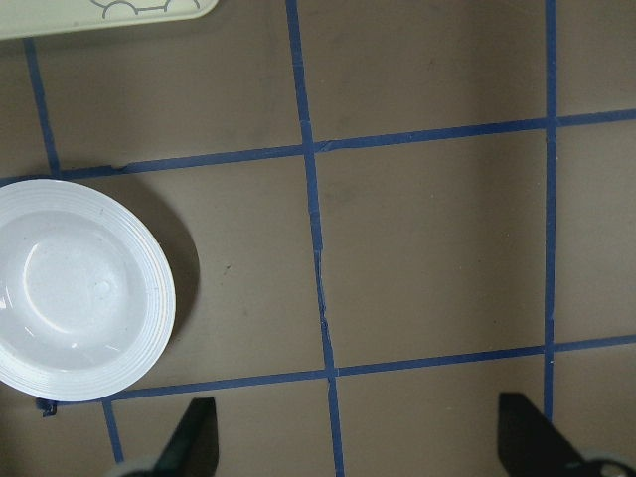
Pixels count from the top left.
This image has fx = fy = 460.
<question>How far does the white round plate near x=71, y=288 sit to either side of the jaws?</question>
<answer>Left: 26 cm</answer>
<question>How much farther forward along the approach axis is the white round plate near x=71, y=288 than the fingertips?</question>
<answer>30 cm</answer>
